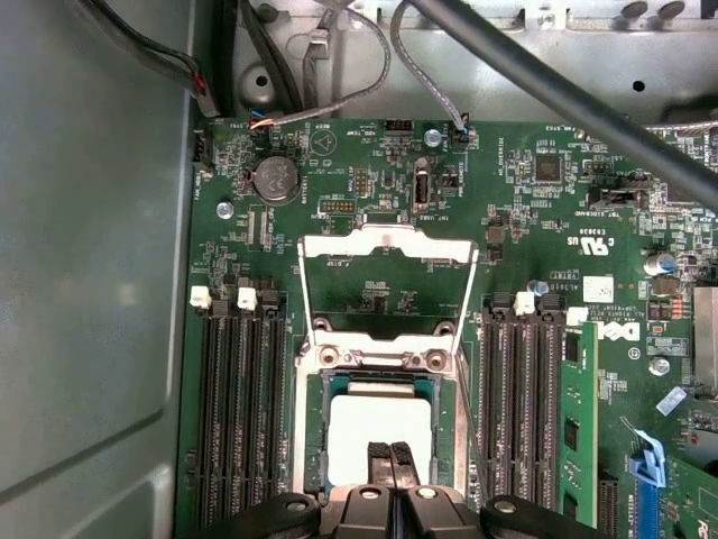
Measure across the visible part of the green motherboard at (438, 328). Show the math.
True size: about 22.5 cm
Endpoints: (186, 328), (693, 329)
Apparent size = sqrt((693 - 186)^2 + (329 - 328)^2) = 507 px
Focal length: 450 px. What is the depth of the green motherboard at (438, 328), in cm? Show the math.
Distance from the camera = focal length * true size / apparent size = 450 * 22.5 / 507 = 20.0 cm
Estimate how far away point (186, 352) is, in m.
0.201
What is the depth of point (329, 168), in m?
0.205
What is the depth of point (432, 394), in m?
0.191
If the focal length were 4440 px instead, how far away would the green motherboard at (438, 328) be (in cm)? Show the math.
Distance from the camera = focal length * true size / apparent size = 4440 * 22.5 / 507 = 197.0 cm
